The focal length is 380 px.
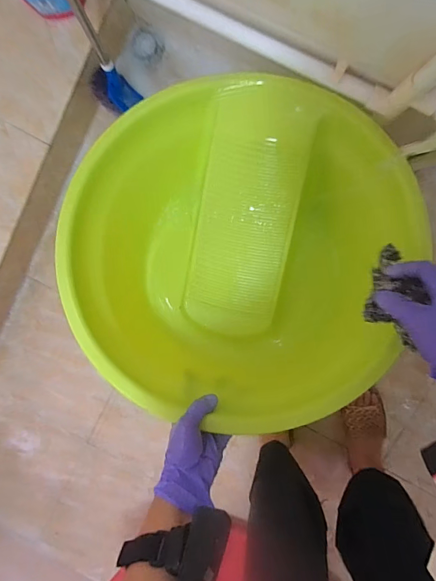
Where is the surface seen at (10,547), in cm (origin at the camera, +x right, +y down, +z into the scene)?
(-46.8, 57.6, 90.7)

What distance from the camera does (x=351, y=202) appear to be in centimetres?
57.6

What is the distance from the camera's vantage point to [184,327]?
66.4cm

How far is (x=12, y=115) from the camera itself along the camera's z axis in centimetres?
68.1

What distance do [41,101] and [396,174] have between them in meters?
0.613

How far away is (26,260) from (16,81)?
34.6 cm

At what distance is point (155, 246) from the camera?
655 mm

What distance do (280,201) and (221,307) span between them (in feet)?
0.629

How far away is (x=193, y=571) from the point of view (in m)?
0.332

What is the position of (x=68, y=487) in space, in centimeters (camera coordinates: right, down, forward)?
(-35.1, 45.9, 93.3)

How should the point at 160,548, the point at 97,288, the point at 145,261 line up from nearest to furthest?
the point at 160,548 < the point at 97,288 < the point at 145,261

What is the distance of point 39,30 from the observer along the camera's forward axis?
630 millimetres

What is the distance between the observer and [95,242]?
1.831 ft

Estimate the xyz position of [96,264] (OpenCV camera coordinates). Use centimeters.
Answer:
(-18.0, -3.9, 56.2)

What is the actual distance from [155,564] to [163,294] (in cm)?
39.6

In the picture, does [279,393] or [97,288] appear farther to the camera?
[97,288]

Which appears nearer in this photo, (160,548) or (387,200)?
(160,548)

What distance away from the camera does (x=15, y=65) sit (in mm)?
661

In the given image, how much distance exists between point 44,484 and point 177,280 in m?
0.636

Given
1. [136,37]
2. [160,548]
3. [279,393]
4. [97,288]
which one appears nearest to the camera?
[160,548]

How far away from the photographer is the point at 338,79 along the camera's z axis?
0.510m

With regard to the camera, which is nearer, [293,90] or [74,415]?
[293,90]

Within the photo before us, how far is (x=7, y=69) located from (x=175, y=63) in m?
0.308
